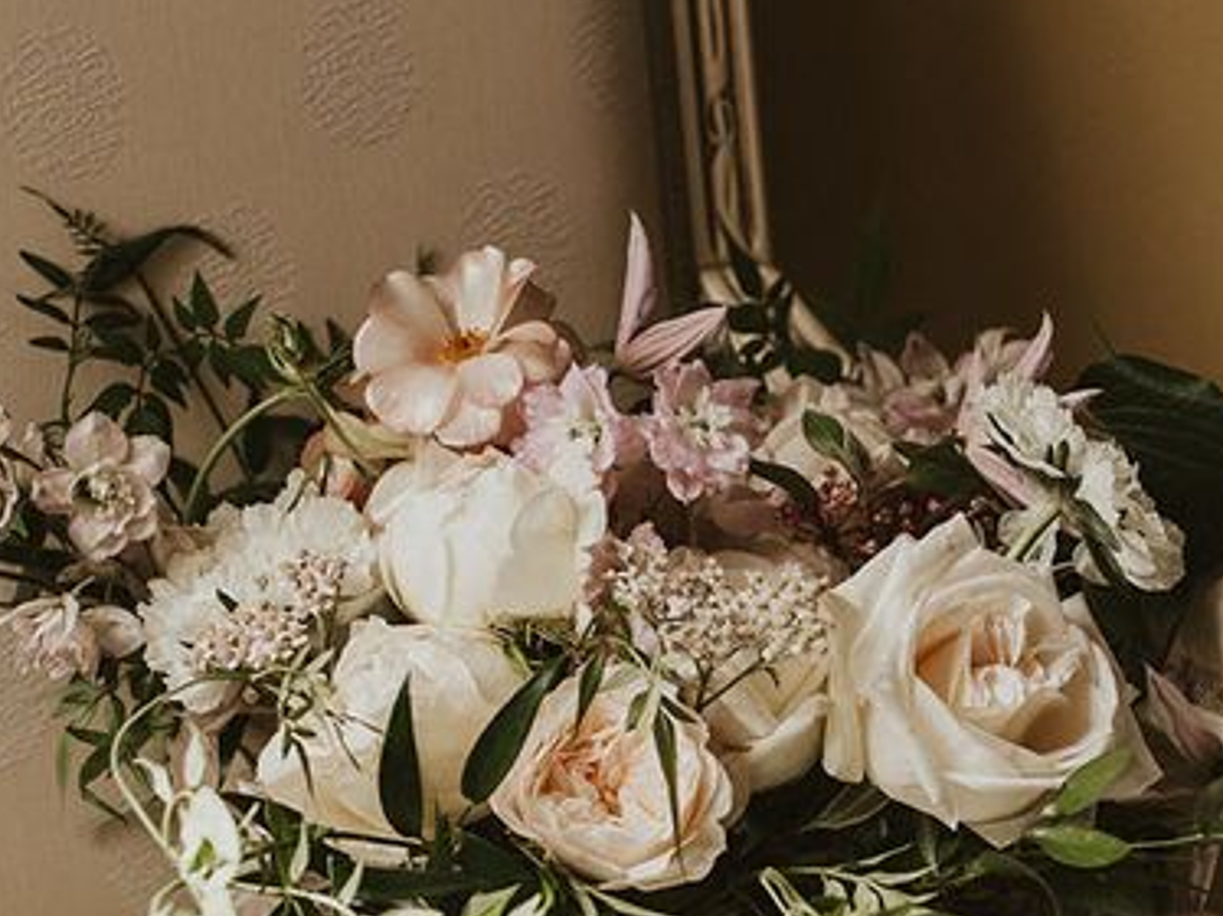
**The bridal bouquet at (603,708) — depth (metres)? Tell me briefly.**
Estimated at 0.88 meters.

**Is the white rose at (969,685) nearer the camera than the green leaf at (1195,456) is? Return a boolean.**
True

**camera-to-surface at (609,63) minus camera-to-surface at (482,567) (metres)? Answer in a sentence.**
It's 0.27 meters farther away.

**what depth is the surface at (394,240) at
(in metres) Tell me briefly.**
1.13 meters, roughly.

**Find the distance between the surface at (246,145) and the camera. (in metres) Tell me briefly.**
Looks like 1.11 meters.

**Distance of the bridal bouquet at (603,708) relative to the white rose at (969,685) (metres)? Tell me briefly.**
Approximately 0.09 meters.

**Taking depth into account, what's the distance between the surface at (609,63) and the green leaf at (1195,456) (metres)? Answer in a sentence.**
The distance is about 0.26 meters.

